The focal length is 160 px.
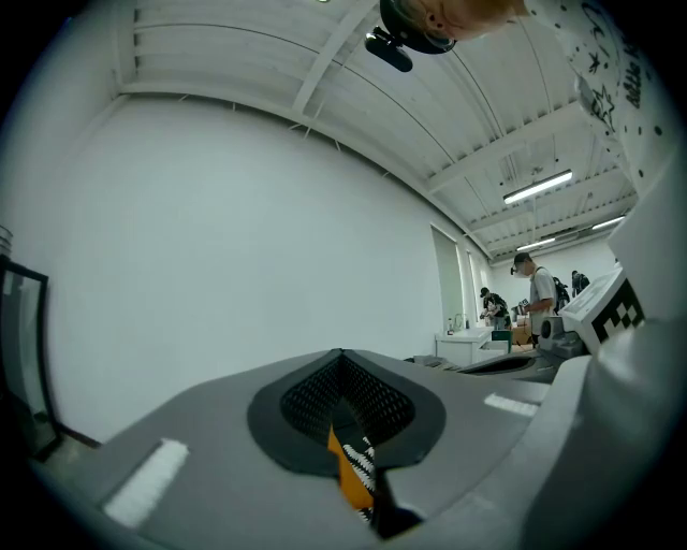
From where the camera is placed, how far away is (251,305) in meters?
0.770

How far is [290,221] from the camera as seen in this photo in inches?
38.96

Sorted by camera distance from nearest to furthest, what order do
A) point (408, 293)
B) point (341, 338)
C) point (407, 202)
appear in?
1. point (341, 338)
2. point (408, 293)
3. point (407, 202)

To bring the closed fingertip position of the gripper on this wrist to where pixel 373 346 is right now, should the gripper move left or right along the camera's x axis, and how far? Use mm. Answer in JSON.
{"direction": "right", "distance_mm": 215}

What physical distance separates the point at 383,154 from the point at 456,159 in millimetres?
919

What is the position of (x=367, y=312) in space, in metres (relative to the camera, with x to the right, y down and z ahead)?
(0.183, 0.284, 1.162)

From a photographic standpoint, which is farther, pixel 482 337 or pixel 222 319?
pixel 482 337

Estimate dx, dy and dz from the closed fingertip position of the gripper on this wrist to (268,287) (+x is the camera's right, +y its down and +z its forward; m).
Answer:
(-0.413, 0.023, 0.732)

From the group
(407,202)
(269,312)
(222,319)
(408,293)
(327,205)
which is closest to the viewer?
(222,319)

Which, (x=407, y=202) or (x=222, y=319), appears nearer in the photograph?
(x=222, y=319)

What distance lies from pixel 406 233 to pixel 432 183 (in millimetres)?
913

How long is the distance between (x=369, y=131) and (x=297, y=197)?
108.4cm

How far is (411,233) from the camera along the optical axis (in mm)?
1728

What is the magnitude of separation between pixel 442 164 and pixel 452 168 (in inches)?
4.95

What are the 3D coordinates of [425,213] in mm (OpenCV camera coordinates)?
(1168, -851, 2064)

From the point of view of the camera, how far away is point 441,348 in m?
1.487

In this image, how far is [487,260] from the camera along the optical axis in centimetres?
419.8

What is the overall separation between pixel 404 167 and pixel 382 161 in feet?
1.345

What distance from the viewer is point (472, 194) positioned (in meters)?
2.010

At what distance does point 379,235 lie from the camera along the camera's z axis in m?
1.411

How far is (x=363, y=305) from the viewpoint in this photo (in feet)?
3.792

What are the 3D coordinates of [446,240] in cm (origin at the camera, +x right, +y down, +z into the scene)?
(191.7, -62.1, 268.5)

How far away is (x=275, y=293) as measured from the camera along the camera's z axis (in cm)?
85.3

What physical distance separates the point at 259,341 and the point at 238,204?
2.573 feet

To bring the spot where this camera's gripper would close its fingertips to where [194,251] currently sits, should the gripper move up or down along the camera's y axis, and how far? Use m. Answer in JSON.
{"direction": "up", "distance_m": 0.163}

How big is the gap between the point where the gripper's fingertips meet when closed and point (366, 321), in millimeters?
1085
